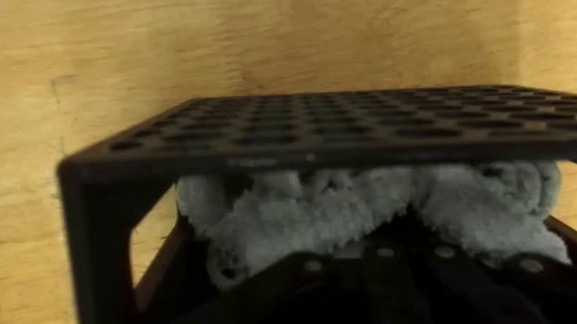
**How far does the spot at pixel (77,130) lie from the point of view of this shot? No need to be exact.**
22 cm.

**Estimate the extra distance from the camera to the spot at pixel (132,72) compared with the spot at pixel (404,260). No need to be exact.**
10 cm.

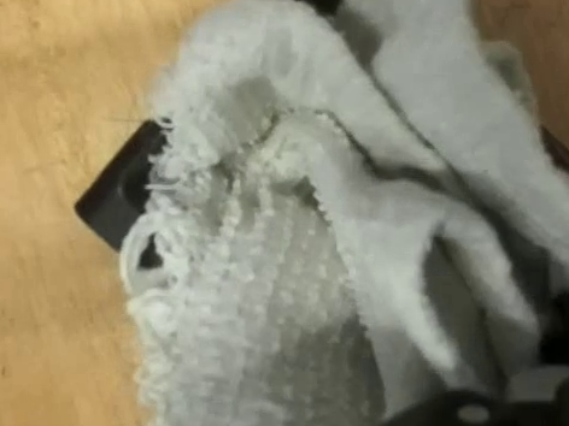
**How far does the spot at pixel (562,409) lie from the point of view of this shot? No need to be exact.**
12 cm.

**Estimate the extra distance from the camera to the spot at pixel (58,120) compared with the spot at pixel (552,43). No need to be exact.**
5 cm.

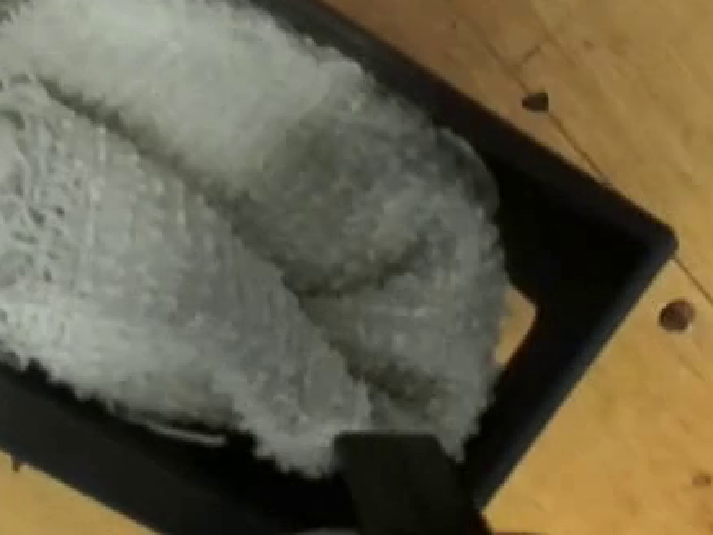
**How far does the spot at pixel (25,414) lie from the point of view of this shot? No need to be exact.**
17 cm.

